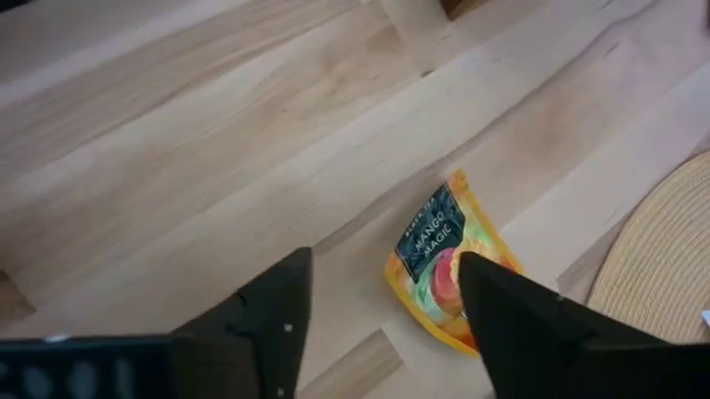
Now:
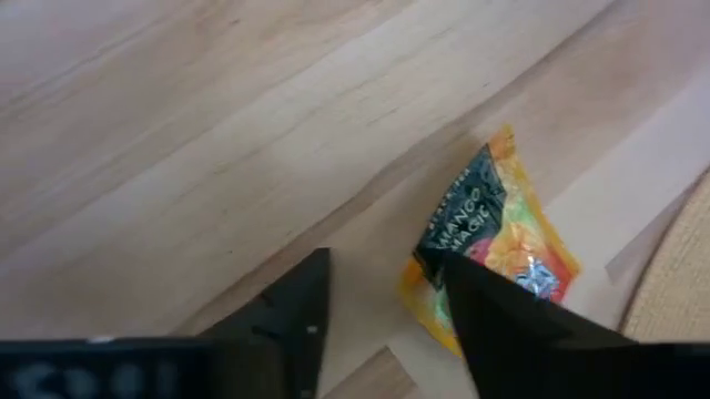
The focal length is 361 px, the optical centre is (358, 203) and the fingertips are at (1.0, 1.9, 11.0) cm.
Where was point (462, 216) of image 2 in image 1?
[430, 230]
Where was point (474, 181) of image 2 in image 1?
[438, 206]
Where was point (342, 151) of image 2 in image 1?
[347, 188]
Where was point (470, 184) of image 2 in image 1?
[436, 209]
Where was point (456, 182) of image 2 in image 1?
[425, 206]
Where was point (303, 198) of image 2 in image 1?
[321, 218]
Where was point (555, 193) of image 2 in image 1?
[505, 221]
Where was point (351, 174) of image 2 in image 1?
[352, 203]
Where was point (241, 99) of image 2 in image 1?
[284, 155]
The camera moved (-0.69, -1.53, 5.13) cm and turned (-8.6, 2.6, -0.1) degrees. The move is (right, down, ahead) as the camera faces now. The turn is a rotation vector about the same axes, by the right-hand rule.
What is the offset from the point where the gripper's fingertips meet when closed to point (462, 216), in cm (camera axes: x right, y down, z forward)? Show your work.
In image 1: (430, 230)
Lens distortion: small
With the camera's turn undone = (430, 230) rotated by (8.6, -2.6, 0.1) degrees = (413, 176)
Parallax in x = 413 - 462 = -49 px
Pixels from centre = 413 - 358 = 55 px
Depth = (focal length * move right - pixels from centre * move ahead) / parallax = (361 * (-0.69) - 55 * 5.13) / (-49) = (-249.09 - 282.15) / (-49) = -531.24 / (-49) = 10.8 cm
Right of the camera = (x - centre x) * depth / focal length = (462 - 358) * 10.8 / 361 = 3.1 cm
Down from the camera = (y - centre y) * depth / focal length = (216 - 203) * 10.8 / 361 = 0.4 cm
From the fingertips = (right, down, depth) - fingertips = (3.1, 0.4, 10.8) - (1.0, 1.9, 11.0) = (2.1, -1.5, -0.2) cm
Between the fingers? maybe
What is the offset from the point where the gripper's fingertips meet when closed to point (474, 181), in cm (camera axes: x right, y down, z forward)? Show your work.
In image 1: (438, 206)
Lens distortion: small
With the camera's turn undone = (438, 206) rotated by (8.6, -2.6, 0.1) degrees = (422, 152)
Parallax in x = 422 - 474 = -52 px
Pixels from centre = 422 - 358 = 64 px
Depth = (focal length * move right - pixels from centre * move ahead) / parallax = (361 * (-0.69) - 64 * 5.13) / (-52) = (-249.09 - 328.32) / (-52) = -577.41 / (-52) = 11.1 cm
Right of the camera = (x - centre x) * depth / focal length = (474 - 358) * 11.1 / 361 = 3.6 cm
Down from the camera = (y - centre y) * depth / focal length = (181 - 203) * 11.1 / 361 = -0.7 cm
From the fingertips = (right, down, depth) - fingertips = (3.6, -0.7, 11.1) - (1.0, 1.9, 11.0) = (2.6, -2.6, 0.1) cm
Between the fingers? no
